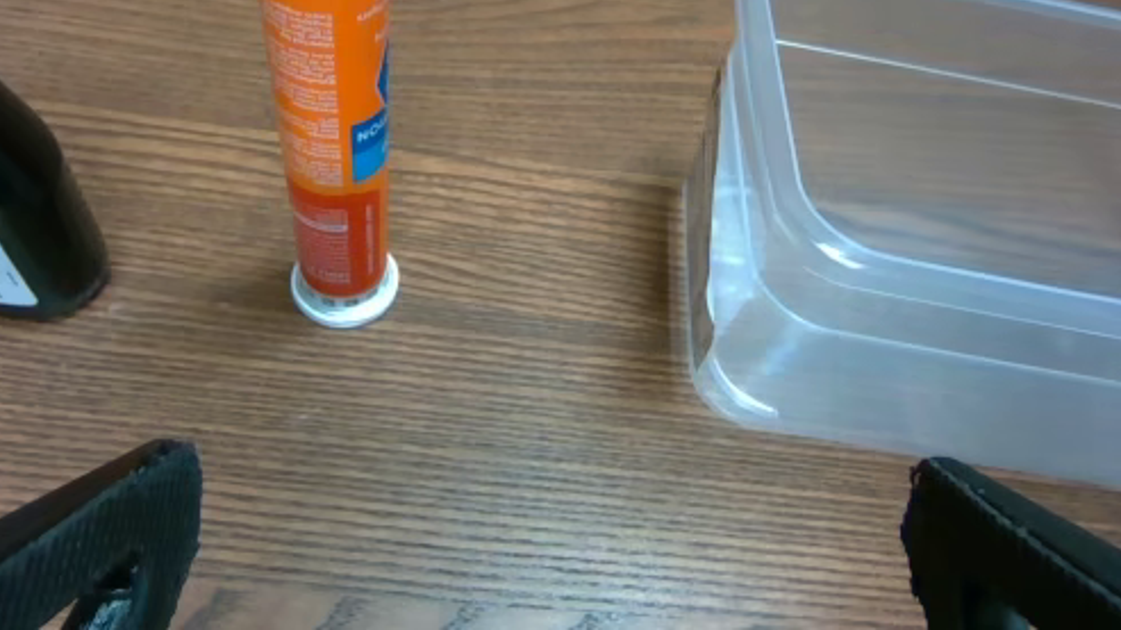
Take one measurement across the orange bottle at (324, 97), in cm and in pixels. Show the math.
Physical size: about 2.6 cm
Opposite edges: (276, 103), (387, 90)
Size in the image = sqrt((387 - 276)^2 + (103 - 90)^2) = 112 px
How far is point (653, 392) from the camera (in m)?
0.241
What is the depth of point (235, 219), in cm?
25.7
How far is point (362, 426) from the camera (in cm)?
21.8
